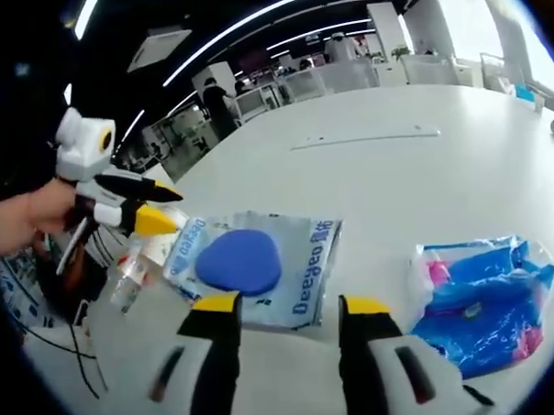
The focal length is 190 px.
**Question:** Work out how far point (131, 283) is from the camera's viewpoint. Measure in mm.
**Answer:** 221 mm

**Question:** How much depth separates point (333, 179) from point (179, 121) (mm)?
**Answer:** 4222 mm

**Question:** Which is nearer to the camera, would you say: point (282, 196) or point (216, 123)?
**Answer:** Point (282, 196)

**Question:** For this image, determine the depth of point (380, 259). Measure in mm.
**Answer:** 139 mm

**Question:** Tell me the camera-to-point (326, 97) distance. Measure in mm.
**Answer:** 730 mm

